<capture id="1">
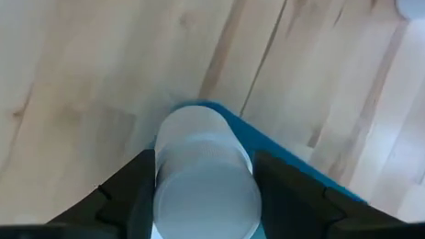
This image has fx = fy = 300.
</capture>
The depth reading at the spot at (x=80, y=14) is 22.6 centimeters.
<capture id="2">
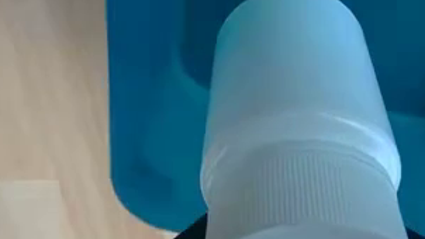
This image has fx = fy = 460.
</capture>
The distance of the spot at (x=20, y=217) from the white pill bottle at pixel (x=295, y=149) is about 18.5 centimeters.
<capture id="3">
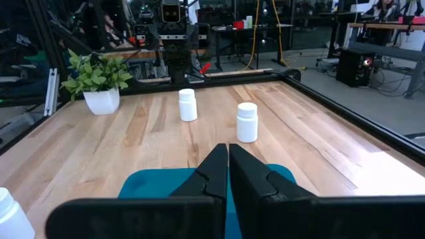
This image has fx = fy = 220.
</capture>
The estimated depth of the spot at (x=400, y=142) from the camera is 36.7 centimeters.
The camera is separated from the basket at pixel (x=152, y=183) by 25.3 centimeters.
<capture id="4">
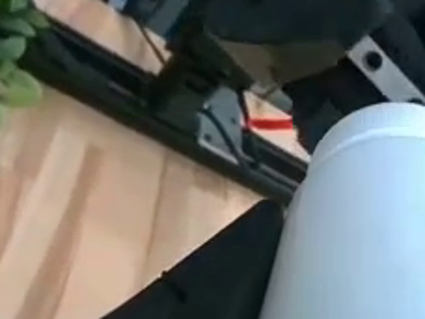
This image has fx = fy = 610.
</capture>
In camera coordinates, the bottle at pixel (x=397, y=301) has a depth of 6.2 centimeters.
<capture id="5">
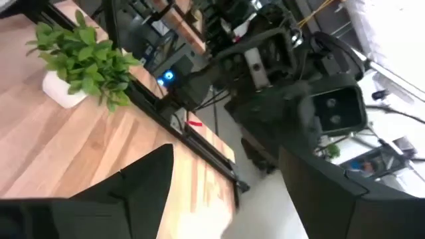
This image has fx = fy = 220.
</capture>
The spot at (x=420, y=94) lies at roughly 264.9 centimeters from the camera.
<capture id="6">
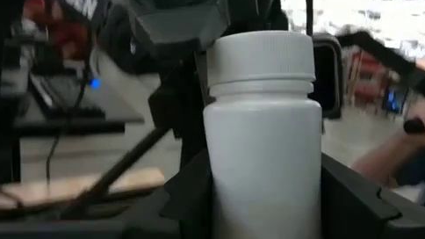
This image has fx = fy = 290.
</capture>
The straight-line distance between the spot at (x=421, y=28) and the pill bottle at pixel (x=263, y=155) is 455.9 centimeters.
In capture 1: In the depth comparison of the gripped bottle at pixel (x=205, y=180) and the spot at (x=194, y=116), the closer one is the gripped bottle at pixel (x=205, y=180).
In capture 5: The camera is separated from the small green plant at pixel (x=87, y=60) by 31.2 centimeters.
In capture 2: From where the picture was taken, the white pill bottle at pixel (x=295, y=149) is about 7.9 centimeters away.
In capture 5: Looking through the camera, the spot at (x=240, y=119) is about 16.1 centimeters away.
